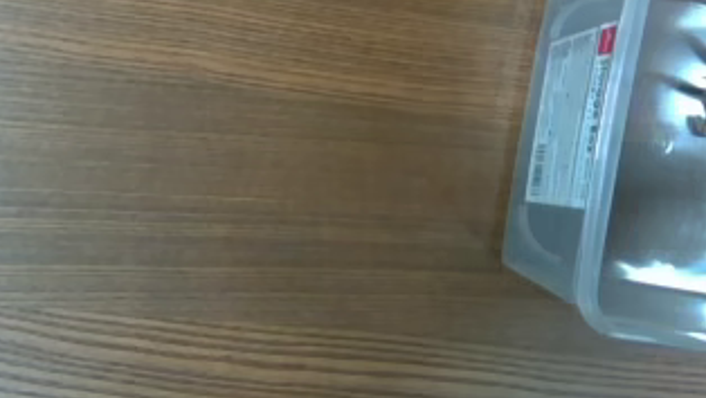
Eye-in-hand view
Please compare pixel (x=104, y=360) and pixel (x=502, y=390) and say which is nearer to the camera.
pixel (x=104, y=360)

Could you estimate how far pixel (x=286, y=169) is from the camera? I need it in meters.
0.370 m

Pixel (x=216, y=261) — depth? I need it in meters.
0.365 m

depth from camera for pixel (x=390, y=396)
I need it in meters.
0.396 m

